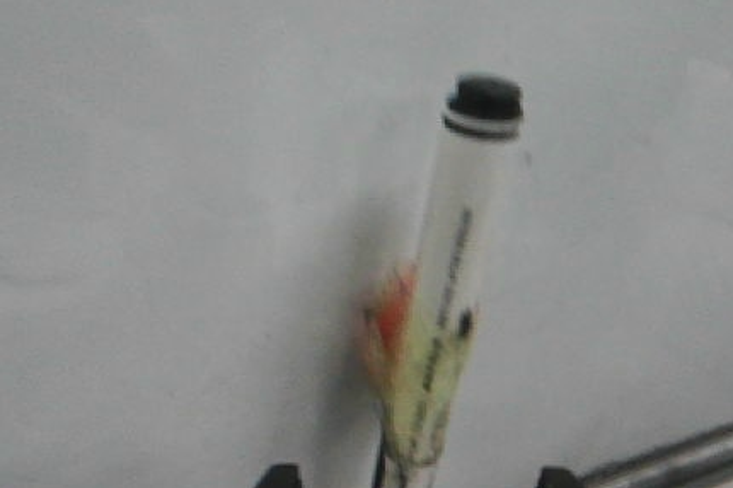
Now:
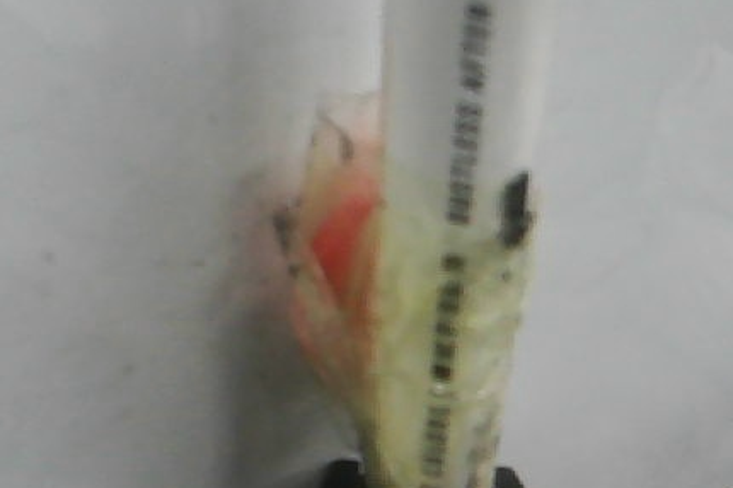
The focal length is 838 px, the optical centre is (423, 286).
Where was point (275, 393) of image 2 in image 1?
[360, 393]
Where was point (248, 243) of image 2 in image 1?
[354, 327]
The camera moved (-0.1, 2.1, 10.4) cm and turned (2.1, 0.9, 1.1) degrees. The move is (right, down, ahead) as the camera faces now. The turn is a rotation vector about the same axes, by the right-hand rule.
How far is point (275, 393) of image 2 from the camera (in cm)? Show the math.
Match in image 1: (360, 393)
Lens distortion: small
Corrected for the turn = (360, 393) rotated by (-2.1, -0.9, -1.1) degrees = (349, 426)
Shift in x = 349 - 275 = 74 px
Pixels from centre = 349 - 423 = -74 px
Depth = (focal length × move right - pixels from centre × move ahead) / shift = (838 × (-0.1) - (-74) × 10.4) / 74 = (-83.8 - (-769.6)) / 74 = 685.8 / 74 = 9.3 cm
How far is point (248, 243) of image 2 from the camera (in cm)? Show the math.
Match in image 1: (354, 327)
Lens distortion: small
Corrected for the turn = (354, 327) rotated by (-2.1, -0.9, -1.1) degrees = (342, 359)
Shift in y = 359 - 243 = 116 px
Pixels from centre = 359 - 286 = 73 px
Depth = (focal length × move down - pixels from centre × move ahead) / shift = (838 × 2.1 - 73 × 10.4) / 116 = (1759.8 - 759.2) / 116 = 1000.6 / 116 = 8.6 cm
